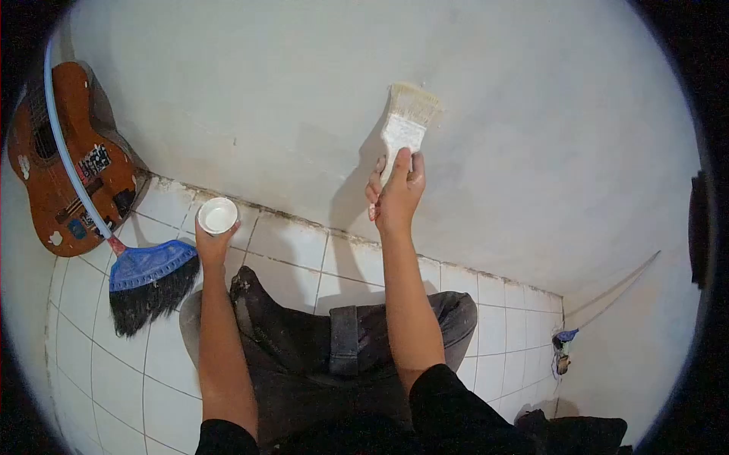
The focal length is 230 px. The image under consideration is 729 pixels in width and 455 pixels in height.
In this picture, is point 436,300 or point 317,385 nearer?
point 317,385

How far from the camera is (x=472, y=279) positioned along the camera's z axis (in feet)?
2.596

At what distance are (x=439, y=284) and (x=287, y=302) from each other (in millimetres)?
491

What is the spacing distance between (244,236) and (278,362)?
1.092ft

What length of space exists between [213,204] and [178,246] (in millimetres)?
128

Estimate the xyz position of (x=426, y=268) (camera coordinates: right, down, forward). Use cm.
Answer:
(24.4, 12.6, 72.8)

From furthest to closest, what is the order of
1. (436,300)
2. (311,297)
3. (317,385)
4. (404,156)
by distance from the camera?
(311,297) > (436,300) > (317,385) > (404,156)

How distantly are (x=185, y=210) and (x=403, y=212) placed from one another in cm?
56.3

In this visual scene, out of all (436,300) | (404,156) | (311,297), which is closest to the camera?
(404,156)

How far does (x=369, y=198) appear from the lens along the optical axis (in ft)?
1.155

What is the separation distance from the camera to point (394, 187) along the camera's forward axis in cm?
33.1

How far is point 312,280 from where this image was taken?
585 millimetres

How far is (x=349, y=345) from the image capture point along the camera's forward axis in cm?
42.1

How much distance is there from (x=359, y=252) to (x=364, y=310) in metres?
0.217

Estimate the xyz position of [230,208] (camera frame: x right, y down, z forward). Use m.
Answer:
(-0.263, -0.047, 0.459)

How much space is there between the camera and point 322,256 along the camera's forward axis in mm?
623

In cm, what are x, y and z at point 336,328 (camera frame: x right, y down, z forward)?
(-2.9, 19.6, 43.3)

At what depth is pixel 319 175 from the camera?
1.554 ft

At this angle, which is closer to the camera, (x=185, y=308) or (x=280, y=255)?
(x=185, y=308)

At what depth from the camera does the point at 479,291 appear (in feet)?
2.604

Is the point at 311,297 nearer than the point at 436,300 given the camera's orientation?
No

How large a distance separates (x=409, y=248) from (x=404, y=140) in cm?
16.0

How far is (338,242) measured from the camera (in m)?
0.660
